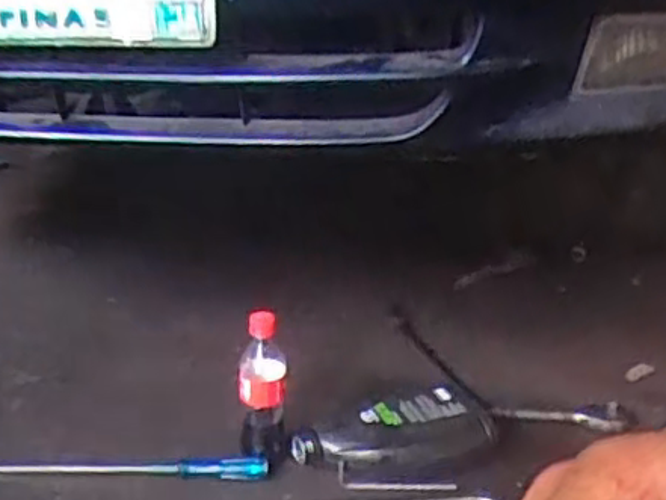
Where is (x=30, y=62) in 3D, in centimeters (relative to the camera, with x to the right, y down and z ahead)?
(-29.0, -18.0, 82.1)

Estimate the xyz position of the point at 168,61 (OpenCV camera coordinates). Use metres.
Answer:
(-0.151, -0.173, 0.790)

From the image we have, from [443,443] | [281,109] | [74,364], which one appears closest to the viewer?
[281,109]

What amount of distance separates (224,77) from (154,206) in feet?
2.779

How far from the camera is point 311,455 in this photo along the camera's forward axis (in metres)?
1.022

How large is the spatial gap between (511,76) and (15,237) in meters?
1.156

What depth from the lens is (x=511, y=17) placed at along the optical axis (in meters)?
0.785

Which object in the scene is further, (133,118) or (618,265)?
(618,265)

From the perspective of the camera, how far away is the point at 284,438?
3.381 ft

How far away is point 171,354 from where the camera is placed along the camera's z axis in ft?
4.280

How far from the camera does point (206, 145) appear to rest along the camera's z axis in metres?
0.863

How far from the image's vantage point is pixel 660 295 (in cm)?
167.9

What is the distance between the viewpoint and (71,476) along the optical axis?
102.4cm

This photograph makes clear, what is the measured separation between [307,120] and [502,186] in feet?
2.579

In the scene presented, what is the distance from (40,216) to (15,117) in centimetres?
78.2

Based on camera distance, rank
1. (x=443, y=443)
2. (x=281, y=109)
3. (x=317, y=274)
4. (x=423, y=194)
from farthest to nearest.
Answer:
(x=317, y=274)
(x=423, y=194)
(x=443, y=443)
(x=281, y=109)

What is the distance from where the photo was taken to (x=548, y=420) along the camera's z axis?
1120mm

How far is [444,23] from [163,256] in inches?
34.88

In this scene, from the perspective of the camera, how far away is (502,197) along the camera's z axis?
5.197 ft

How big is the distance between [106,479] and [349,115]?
522 millimetres

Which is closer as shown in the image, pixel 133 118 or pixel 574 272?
pixel 133 118

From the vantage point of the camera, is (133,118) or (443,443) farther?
(443,443)

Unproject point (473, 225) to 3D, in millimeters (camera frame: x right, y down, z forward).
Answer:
(264, -46, 1644)
